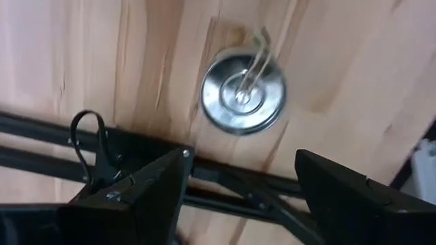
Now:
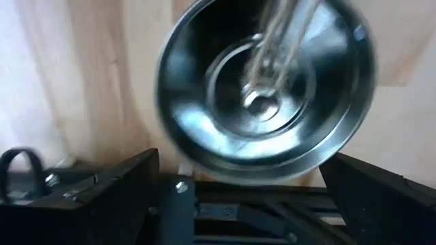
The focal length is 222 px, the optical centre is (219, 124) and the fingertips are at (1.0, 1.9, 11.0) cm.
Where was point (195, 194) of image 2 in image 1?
[193, 161]
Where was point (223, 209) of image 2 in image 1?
[209, 173]
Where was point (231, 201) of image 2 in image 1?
[214, 169]
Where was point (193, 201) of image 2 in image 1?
[191, 166]
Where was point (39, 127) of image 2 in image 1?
[101, 101]
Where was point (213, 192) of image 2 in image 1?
[203, 162]
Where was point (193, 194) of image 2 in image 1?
[191, 161]
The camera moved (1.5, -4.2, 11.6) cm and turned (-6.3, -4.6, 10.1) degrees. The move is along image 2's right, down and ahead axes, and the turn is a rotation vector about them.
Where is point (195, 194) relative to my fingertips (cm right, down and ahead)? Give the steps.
Match in image 1: (193, 161)
Lens distortion: small
Without the rotation = (193, 161) rotated by (6.3, 4.6, -10.1) degrees = (216, 139)
Parallax in y = 139 - 194 = -55 px
Pixels from centre = 139 - 124 = 15 px
Depth = (focal length × move down - pixels from centre × move ahead) / parallax = (222 × (-4.2) - 15 × 11.6) / (-55) = (-932.4 - 174) / (-55) = -1106.4 / (-55) = 20.1 cm
Right of the camera = (x - centre x) × depth / focal length = (195 - 219) × 20.1 / 222 = -2.2 cm
Down from the camera = (y - centre y) × depth / focal length = (194 - 124) × 20.1 / 222 = 6.3 cm
Offset = (right, down, depth) - fingertips = (-2.2, 6.3, 20.1) - (1.0, 1.9, 11.0) = (-3.2, 4.4, 9.1) cm
Would closing now pinch that exact spot? no
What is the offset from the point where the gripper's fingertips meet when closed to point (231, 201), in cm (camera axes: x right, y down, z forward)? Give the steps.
Match in image 1: (214, 169)
Lens distortion: small
Without the rotation = (214, 169) rotated by (6.3, 4.6, -10.1) degrees = (237, 143)
Parallax in y = 143 - 201 = -58 px
Pixels from centre = 143 - 124 = 19 px
Depth = (focal length × move down - pixels from centre × move ahead) / parallax = (222 × (-4.2) - 19 × 11.6) / (-58) = (-932.4 - 220.4) / (-58) = -1152.8 / (-58) = 19.9 cm
Right of the camera = (x - centre x) × depth / focal length = (231 - 219) × 19.9 / 222 = 1.1 cm
Down from the camera = (y - centre y) × depth / focal length = (201 - 124) × 19.9 / 222 = 6.9 cm
Offset = (right, down, depth) - fingertips = (1.1, 6.9, 19.9) - (1.0, 1.9, 11.0) = (0.1, 5.0, 8.9) cm
Would closing now pinch that exact spot? no
